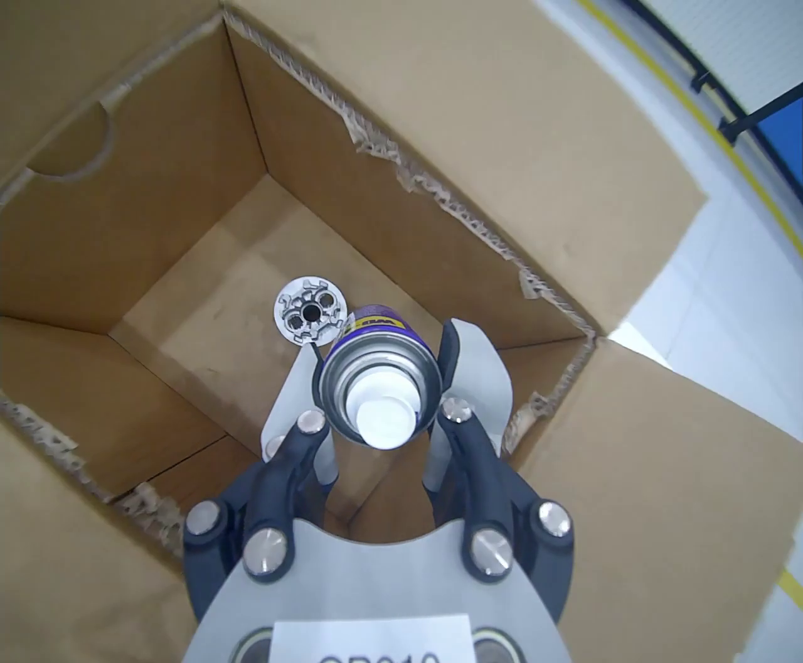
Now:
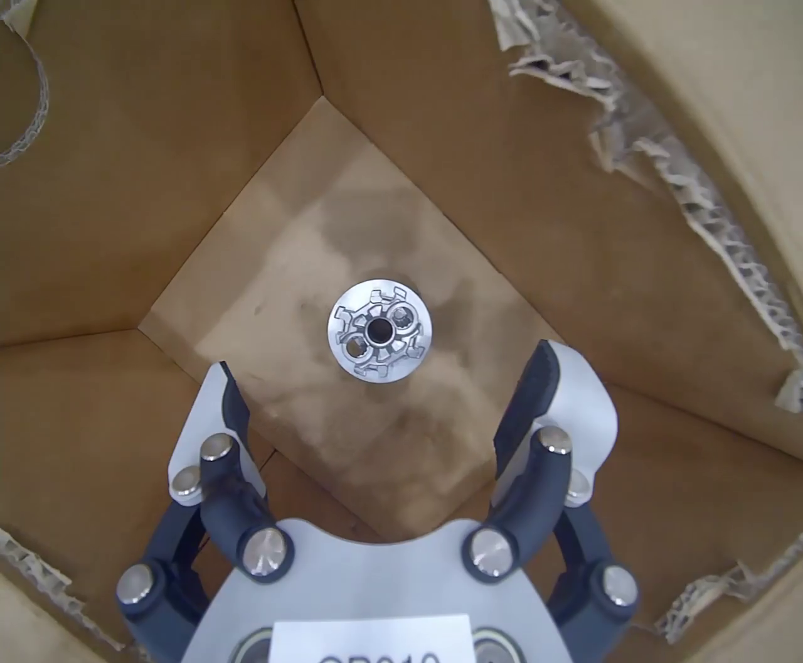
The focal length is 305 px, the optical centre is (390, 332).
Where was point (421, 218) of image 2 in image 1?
[339, 248]
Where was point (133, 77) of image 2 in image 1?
[162, 147]
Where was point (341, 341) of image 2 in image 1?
[284, 318]
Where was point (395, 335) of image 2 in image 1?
[322, 314]
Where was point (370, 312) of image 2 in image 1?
[303, 297]
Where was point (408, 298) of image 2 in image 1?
[329, 287]
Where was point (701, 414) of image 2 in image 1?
[517, 336]
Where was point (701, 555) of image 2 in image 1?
[520, 402]
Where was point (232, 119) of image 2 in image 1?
[210, 180]
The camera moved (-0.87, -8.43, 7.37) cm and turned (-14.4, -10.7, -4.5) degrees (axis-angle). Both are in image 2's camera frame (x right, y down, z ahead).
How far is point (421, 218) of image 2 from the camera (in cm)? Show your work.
Match in image 1: (339, 248)
Lens distortion: small
With the camera's turn undone = (339, 248) rotated by (14.4, 10.7, 4.5) degrees = (405, 157)
Parallax in y = 157 − 218 = -61 px
Pixels from centre = 157 − 332 = -175 px
Depth = (focal length × move down − pixels from centre × move ahead) ÷ parallax = (305 × (-8.43) − (-175) × 7.37) ÷ (-61) = (-2571.15 − (-1289.75)) ÷ (-61) = -1281.4 ÷ (-61) = 21.0 cm
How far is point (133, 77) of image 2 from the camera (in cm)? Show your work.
Match in image 1: (162, 147)
Lens distortion: too large to triangulate
Depth by eye ≈ 10.2 cm
